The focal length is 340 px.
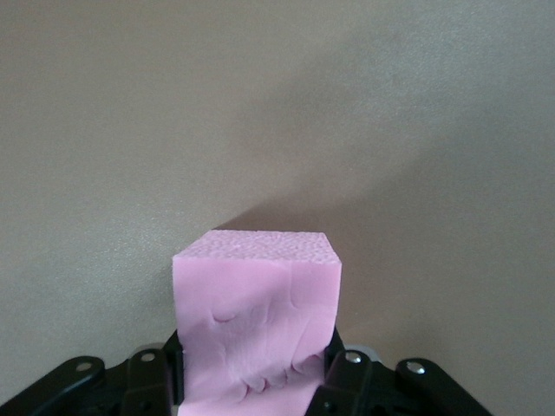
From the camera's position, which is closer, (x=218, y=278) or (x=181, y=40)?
(x=218, y=278)

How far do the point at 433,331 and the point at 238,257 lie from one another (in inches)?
4.95

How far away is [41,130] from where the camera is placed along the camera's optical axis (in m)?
0.173

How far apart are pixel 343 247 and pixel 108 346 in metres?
0.141

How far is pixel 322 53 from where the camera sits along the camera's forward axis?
0.550ft

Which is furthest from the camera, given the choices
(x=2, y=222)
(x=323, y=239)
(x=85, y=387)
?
(x=2, y=222)

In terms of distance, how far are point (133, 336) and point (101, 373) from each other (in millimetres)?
82

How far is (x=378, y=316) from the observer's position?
0.595 feet

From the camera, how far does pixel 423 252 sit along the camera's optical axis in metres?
0.177

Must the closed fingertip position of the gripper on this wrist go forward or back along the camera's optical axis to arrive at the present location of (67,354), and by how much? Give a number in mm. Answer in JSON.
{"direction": "forward", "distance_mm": 22}

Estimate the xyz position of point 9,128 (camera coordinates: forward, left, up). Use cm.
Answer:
(17.4, 14.1, 4.3)

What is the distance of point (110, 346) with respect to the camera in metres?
0.186

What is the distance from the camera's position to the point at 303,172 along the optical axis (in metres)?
0.174

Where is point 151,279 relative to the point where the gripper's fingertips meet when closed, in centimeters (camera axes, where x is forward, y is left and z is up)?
(1.7, 5.9, 2.6)

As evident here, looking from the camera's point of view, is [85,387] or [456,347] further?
[456,347]

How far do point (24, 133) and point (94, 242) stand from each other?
0.067 meters

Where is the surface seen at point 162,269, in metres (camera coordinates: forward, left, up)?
(0.181, 0.063, -0.031)

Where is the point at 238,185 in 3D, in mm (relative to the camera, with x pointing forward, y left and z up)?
(175, 22, 14)

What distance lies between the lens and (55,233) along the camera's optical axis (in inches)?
7.06

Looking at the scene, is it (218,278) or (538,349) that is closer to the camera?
(218,278)

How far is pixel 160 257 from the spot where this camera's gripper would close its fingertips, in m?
0.067

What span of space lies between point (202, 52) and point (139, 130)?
0.051 m

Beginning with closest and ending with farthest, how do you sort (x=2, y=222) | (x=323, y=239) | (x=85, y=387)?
(x=85, y=387), (x=323, y=239), (x=2, y=222)

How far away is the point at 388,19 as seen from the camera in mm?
165

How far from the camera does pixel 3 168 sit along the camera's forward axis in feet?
0.577

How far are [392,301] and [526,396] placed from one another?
9.3cm

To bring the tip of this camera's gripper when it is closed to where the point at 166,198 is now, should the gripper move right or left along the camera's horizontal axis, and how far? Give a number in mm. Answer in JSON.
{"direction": "left", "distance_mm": 50}
